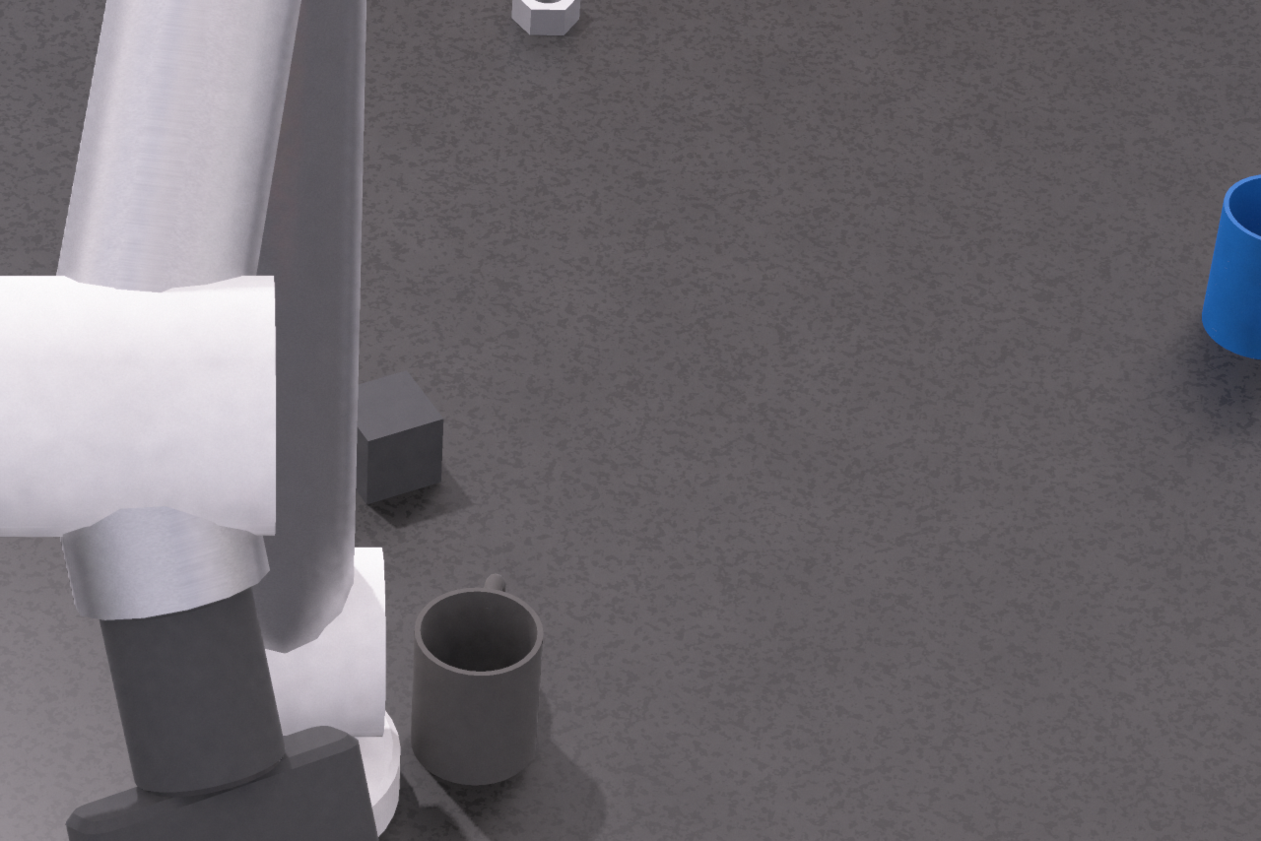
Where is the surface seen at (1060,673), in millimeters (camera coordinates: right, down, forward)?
(233, 137, 2173)

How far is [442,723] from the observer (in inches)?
81.02

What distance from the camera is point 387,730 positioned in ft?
6.753

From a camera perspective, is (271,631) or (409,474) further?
(409,474)

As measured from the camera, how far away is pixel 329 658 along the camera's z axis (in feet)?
6.419

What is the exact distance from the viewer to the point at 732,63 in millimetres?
2596

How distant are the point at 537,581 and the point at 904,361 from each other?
0.977ft

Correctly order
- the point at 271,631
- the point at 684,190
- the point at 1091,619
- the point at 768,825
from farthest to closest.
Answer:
the point at 684,190 → the point at 1091,619 → the point at 768,825 → the point at 271,631

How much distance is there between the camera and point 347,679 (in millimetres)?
1960

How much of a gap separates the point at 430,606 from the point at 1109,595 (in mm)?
401

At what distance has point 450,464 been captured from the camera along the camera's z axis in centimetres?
227.5

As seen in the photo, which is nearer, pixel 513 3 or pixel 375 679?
pixel 375 679

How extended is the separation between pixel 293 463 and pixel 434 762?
10.43 inches

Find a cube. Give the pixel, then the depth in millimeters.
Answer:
[396,438], 2224 millimeters

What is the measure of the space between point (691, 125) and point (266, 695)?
111.5 centimetres

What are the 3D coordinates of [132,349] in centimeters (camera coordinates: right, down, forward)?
(-17.7, -2.5, 142.0)

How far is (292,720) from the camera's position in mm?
1972

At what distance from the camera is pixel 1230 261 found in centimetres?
236.4
